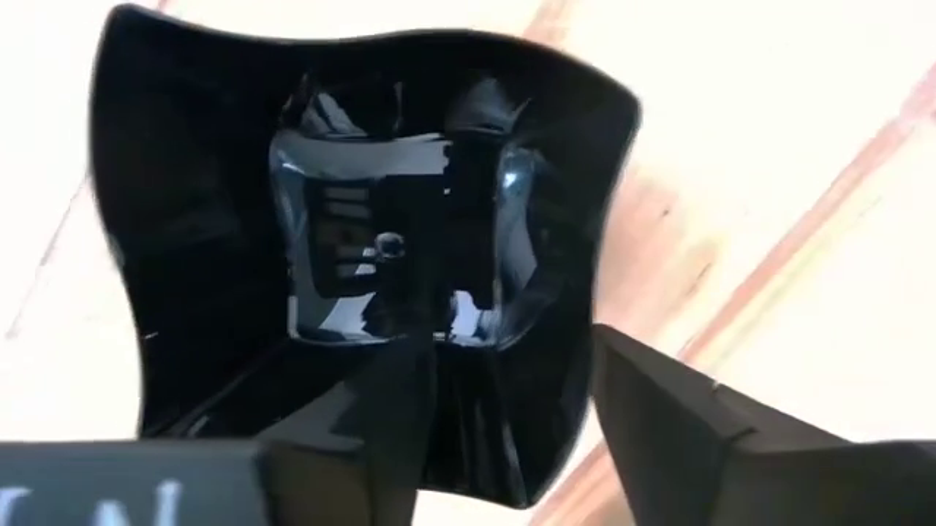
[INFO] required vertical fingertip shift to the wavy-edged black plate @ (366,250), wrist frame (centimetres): 2.1 up
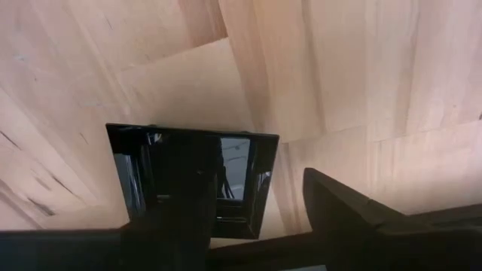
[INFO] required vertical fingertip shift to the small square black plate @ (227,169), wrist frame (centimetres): 1.0 up
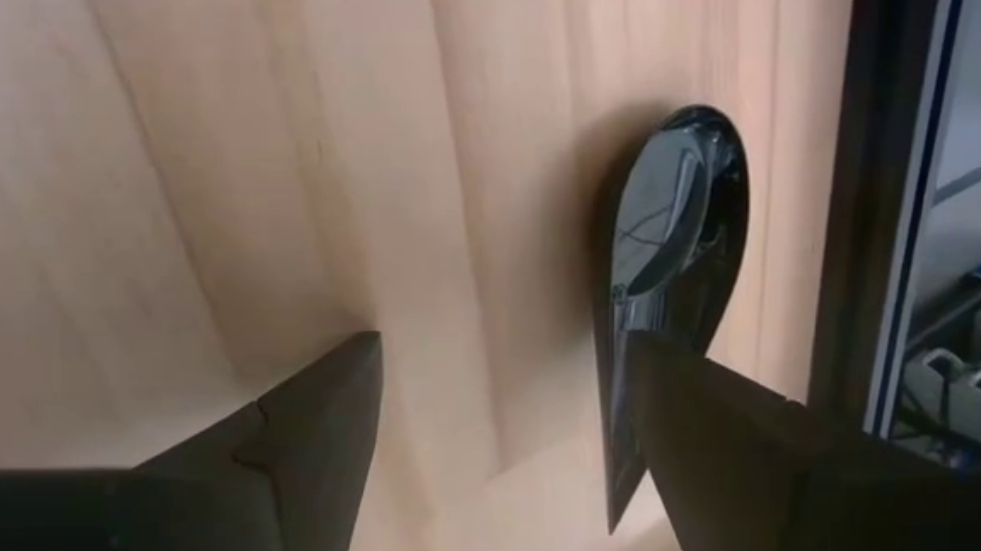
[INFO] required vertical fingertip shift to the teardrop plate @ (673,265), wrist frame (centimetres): 0.9 up
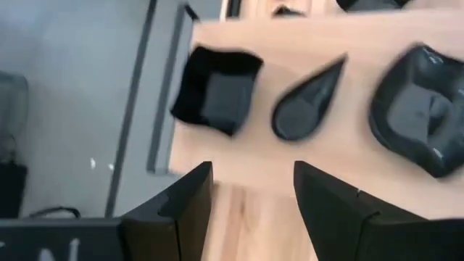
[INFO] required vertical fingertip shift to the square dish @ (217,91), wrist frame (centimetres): 0.9 up
